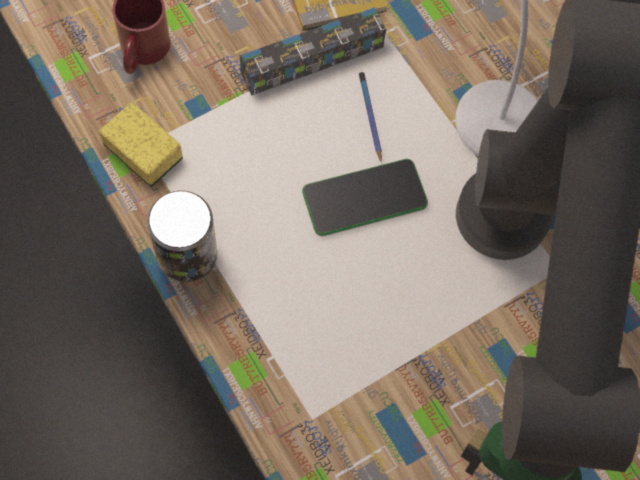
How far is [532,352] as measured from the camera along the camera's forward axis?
1.29m

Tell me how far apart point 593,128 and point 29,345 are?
1.49 meters

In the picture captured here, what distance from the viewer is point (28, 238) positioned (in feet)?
7.12

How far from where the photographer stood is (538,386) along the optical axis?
0.88 m

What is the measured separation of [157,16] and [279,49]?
0.17 meters

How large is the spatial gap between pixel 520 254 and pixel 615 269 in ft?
1.51

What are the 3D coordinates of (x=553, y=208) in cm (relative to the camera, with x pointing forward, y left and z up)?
(121.5, -26.1, 3.5)

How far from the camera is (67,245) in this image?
2.17m

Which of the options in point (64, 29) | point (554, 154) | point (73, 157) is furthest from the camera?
point (73, 157)

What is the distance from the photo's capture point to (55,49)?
1.42 m

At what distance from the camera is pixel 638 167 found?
85.0 centimetres

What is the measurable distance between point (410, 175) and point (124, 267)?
0.94 m

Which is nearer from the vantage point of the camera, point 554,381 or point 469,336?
point 554,381

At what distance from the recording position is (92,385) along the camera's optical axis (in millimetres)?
2064

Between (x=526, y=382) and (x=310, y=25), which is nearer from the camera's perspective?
(x=526, y=382)

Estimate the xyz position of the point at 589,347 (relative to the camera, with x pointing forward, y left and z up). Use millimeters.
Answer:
(874, -217, -86)

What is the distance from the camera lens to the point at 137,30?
1345mm
